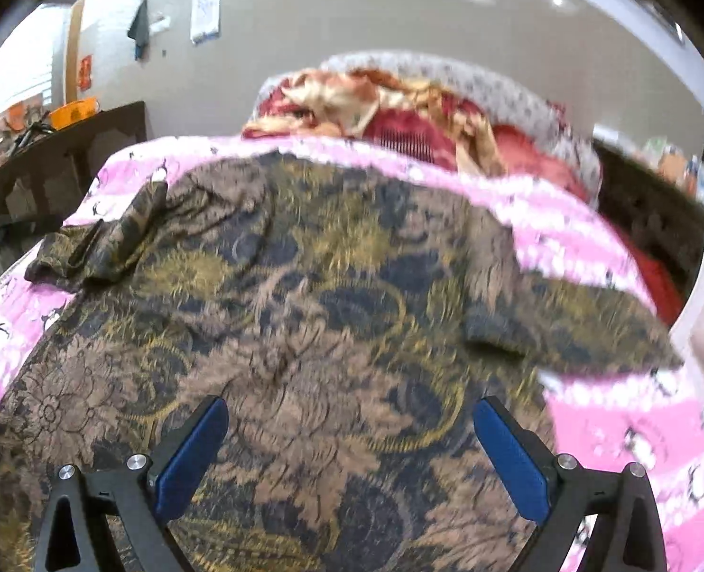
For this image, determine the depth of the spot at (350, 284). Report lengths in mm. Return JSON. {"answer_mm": 232}
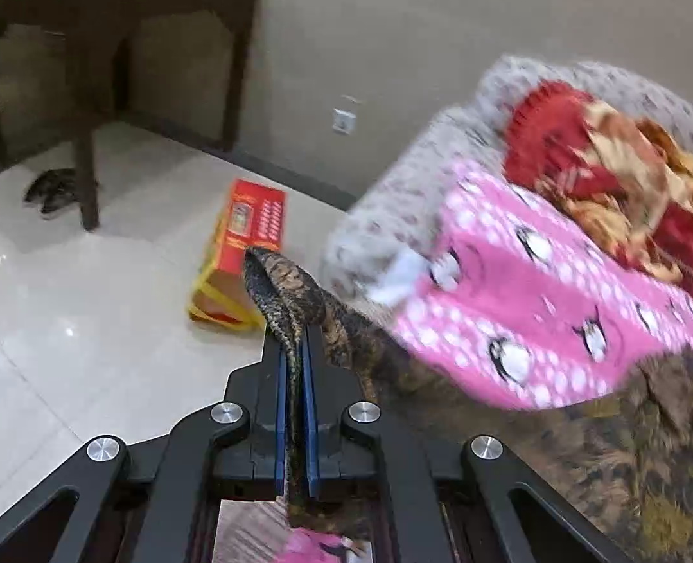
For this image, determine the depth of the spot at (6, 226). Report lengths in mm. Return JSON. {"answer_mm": 976}
